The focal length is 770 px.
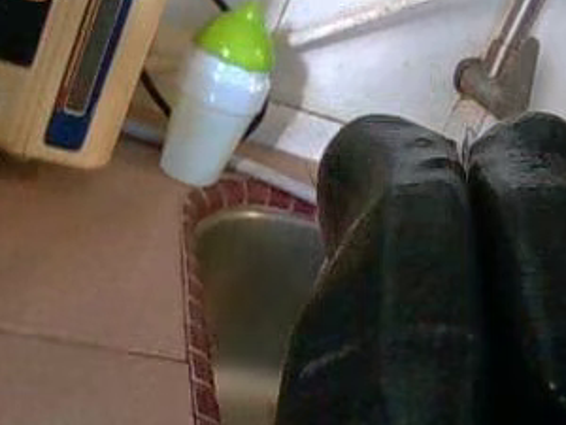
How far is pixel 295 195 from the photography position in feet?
1.73

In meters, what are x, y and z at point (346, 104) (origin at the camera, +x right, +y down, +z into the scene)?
(0.049, -0.083, 0.583)

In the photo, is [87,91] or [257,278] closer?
[87,91]

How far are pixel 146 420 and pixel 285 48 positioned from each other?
0.32 metres

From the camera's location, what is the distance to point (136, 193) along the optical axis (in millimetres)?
446

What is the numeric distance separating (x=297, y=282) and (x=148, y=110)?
6.01 inches

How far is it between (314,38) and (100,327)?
29.0cm

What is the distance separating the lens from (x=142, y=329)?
1.134ft

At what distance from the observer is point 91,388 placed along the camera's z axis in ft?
1.00

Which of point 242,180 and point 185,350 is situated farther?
point 242,180

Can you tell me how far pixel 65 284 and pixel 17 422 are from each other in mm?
84

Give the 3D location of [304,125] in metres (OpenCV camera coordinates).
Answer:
(0.017, -0.067, 0.584)

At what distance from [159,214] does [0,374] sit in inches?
6.18

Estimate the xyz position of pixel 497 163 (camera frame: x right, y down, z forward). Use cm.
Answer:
(2.4, -0.5, 8.1)

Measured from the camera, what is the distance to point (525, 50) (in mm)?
517

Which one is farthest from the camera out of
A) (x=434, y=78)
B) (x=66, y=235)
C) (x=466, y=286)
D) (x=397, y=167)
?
(x=434, y=78)

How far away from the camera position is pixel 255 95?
45.9 centimetres

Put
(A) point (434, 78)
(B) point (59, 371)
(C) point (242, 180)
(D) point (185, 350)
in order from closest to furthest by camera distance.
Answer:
(B) point (59, 371)
(D) point (185, 350)
(C) point (242, 180)
(A) point (434, 78)

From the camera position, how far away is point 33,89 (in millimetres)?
370

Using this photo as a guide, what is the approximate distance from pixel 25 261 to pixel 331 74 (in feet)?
0.94

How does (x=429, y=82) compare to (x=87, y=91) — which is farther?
(x=429, y=82)

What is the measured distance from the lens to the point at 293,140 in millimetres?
588

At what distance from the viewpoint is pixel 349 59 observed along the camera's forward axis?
1.859 ft
